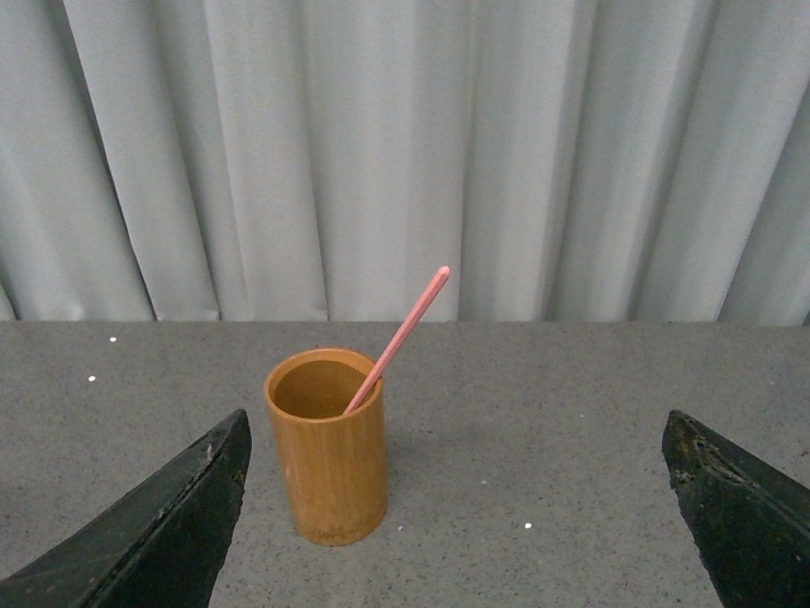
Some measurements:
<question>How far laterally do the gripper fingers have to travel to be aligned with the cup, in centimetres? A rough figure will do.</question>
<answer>I'd say 6 centimetres to the left.</answer>
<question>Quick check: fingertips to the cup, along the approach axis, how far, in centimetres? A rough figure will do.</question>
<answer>16 centimetres from the fingertips.</answer>
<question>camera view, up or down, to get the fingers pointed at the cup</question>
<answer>The answer is down.</answer>
